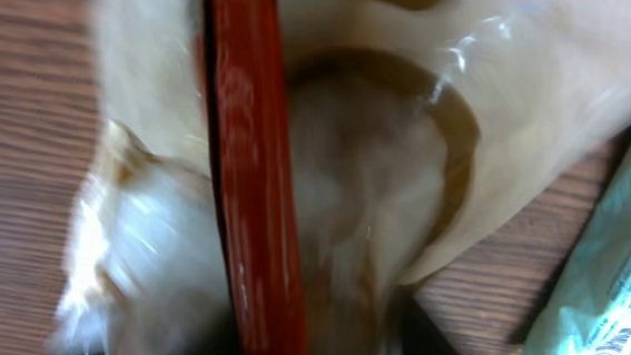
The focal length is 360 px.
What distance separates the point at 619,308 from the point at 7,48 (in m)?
0.222

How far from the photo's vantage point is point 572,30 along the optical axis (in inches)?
4.34

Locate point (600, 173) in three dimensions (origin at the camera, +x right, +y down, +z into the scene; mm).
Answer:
(98, -2, 121)

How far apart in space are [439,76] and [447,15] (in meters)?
0.019

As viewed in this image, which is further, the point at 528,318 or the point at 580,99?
the point at 528,318

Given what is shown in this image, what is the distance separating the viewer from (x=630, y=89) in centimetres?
11.3

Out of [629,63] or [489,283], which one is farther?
[489,283]

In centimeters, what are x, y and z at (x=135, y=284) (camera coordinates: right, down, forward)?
(-6.7, 4.0, 13.5)

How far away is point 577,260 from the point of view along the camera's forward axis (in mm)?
127

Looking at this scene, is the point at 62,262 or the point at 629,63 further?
the point at 62,262

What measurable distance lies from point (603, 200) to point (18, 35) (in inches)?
8.33

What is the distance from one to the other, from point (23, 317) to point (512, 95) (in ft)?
0.716

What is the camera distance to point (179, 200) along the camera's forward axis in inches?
5.18

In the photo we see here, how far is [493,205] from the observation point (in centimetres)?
12.7

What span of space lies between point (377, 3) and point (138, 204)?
0.109 meters

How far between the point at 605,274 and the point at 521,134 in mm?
53

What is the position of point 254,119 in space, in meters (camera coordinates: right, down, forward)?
(-0.014, -0.013, 0.081)

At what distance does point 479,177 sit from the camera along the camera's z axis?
0.408 feet

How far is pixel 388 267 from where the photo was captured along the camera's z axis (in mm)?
130

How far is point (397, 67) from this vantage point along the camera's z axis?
11.8 centimetres

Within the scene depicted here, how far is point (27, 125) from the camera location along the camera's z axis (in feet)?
0.444
